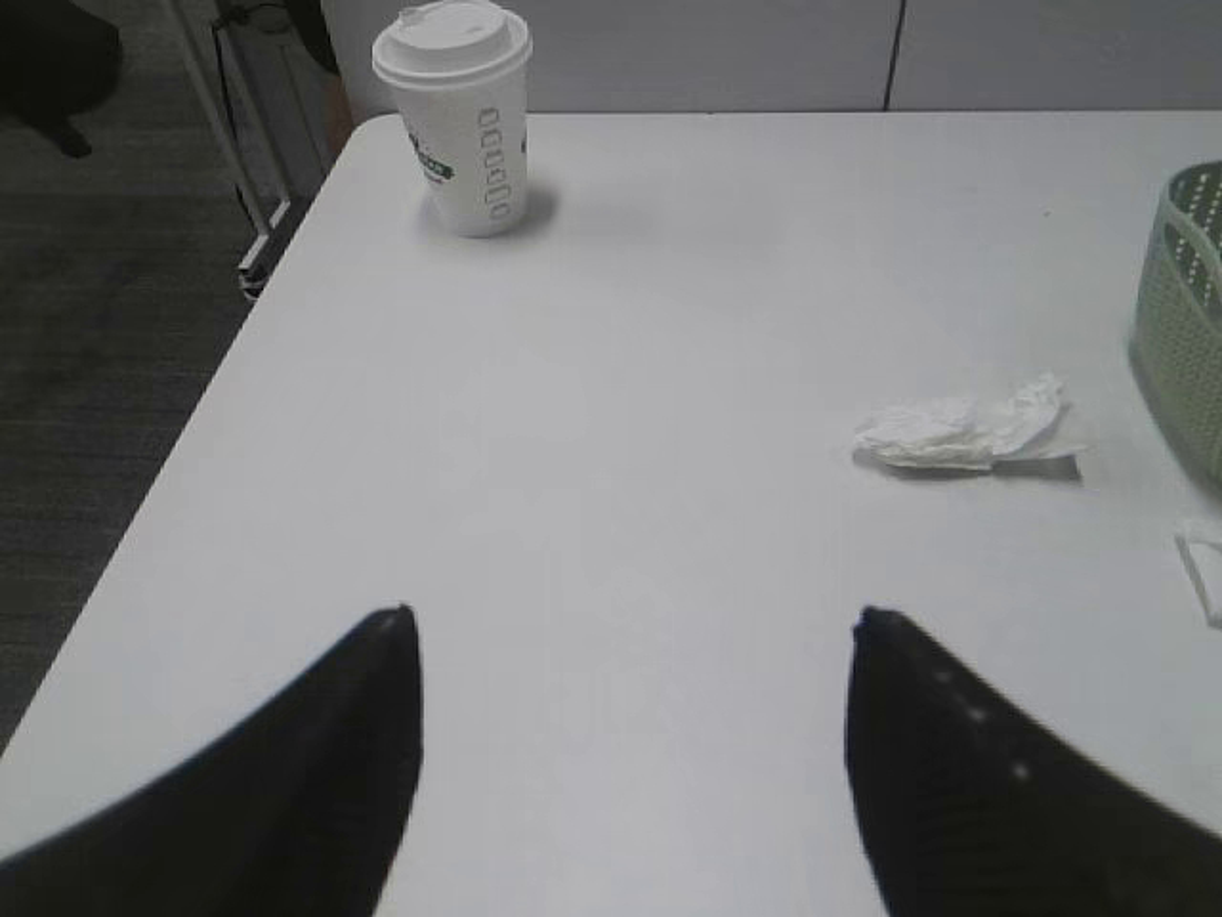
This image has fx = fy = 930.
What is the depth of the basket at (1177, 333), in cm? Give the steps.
True size ≈ 13.0 cm
Edges: (1177, 174), (1177, 446)
Size in the image = 446 − 174 = 272 px
Distance = focal length × true size ÷ size in the image = 930 × 13.0 ÷ 272 = 44.4 cm
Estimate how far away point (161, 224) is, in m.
1.810
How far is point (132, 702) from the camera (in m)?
0.385
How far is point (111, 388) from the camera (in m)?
1.492
